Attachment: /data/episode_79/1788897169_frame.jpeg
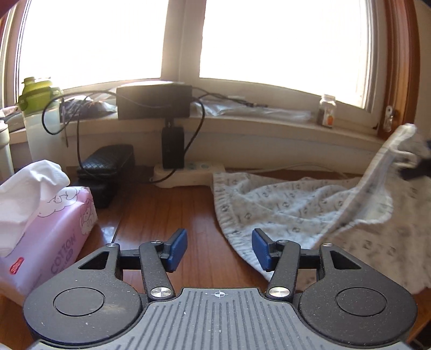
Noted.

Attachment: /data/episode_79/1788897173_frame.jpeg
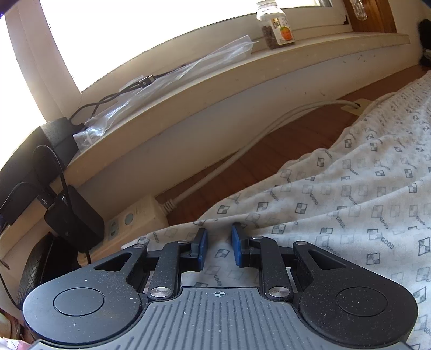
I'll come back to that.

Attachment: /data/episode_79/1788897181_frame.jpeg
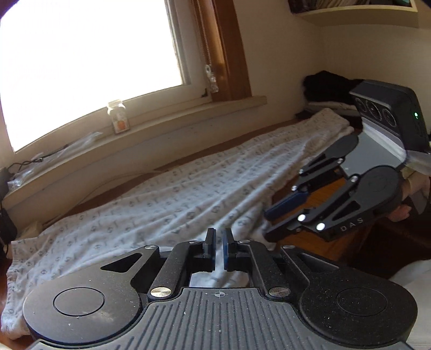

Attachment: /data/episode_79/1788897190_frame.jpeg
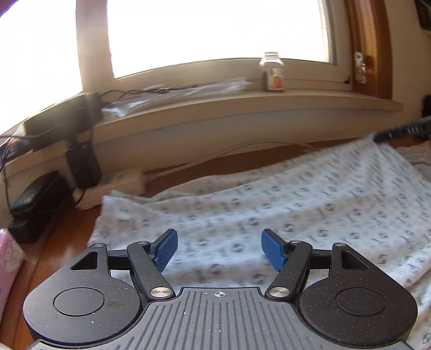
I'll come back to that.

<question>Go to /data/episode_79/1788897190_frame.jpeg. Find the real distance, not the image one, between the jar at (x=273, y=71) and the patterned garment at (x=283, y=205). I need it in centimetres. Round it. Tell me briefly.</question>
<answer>My estimate is 27 cm.</answer>
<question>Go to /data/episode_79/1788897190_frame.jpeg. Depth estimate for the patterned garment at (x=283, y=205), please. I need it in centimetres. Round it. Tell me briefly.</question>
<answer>Approximately 22 cm.</answer>
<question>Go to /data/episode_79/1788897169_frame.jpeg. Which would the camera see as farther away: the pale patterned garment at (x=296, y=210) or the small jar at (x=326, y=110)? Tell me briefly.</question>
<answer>It would be the small jar.</answer>
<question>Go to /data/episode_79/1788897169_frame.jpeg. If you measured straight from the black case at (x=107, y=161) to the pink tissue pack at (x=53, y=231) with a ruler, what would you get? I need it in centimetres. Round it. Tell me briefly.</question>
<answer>It comes to 17 cm.</answer>
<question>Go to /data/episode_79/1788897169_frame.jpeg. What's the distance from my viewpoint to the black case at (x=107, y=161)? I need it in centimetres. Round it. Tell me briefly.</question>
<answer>Somewhere near 28 cm.</answer>
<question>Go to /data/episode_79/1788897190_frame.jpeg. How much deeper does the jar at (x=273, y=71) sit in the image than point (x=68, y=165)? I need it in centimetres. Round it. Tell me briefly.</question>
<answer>Estimated 10 cm.</answer>
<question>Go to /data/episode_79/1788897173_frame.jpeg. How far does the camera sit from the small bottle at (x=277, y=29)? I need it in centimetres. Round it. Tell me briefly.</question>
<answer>I'd estimate 23 cm.</answer>
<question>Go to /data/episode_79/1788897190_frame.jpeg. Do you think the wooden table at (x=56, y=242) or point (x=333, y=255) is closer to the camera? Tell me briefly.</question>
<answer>Looks like point (x=333, y=255).</answer>
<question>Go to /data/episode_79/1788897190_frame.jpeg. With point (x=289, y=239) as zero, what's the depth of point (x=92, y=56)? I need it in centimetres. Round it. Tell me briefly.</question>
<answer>Estimated 13 cm.</answer>
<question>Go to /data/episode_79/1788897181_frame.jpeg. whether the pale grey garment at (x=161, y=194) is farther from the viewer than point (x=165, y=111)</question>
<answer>no</answer>
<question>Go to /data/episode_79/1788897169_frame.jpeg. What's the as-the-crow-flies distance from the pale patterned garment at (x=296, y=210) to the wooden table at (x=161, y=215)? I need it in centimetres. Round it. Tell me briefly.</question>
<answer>Roughly 20 cm in a straight line.</answer>
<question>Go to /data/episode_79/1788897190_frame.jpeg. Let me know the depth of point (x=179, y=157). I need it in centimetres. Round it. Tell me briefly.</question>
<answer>Looks like 35 cm.</answer>
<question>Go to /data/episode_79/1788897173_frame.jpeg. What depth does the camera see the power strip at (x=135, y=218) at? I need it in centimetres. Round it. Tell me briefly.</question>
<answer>20 cm.</answer>
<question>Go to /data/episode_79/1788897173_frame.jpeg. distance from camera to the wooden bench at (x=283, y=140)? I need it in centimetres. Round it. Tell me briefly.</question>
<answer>Its depth is about 25 cm.</answer>
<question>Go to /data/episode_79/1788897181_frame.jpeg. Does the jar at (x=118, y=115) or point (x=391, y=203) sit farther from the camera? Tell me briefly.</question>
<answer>The jar at (x=118, y=115), I'd say.</answer>
